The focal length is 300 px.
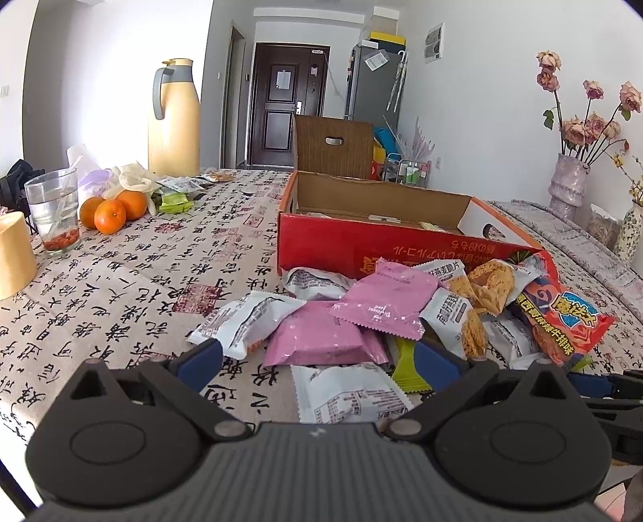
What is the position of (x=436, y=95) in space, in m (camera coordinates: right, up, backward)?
(0.922, 1.357, -1.954)

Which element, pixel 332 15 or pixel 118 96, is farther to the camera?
pixel 332 15

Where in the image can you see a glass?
(54, 209)

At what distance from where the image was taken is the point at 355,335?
0.214 metres

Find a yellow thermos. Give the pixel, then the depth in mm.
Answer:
[175, 117], 577 mm

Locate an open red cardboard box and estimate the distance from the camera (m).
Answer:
[362, 245], 0.296 m

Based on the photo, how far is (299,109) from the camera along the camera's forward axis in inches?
170.22

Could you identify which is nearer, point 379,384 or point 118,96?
point 379,384

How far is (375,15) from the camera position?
9.065ft

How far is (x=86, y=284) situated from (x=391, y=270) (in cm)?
31.5

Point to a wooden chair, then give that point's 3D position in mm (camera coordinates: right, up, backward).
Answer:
[334,145], at (69, 556, -1285)

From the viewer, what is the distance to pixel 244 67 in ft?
11.427

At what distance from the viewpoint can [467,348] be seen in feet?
0.646

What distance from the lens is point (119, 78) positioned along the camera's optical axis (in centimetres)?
204.6

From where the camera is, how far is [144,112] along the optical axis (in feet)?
7.471

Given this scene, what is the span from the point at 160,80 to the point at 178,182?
10.56 inches

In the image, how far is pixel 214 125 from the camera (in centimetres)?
286.9

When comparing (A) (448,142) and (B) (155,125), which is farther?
(A) (448,142)

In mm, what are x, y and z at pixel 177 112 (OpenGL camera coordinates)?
(-328, 361, -575)

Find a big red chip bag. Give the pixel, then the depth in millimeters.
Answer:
(567, 325), 204 millimeters

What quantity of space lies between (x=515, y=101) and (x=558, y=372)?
1564 mm

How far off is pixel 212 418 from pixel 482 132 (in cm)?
181.8
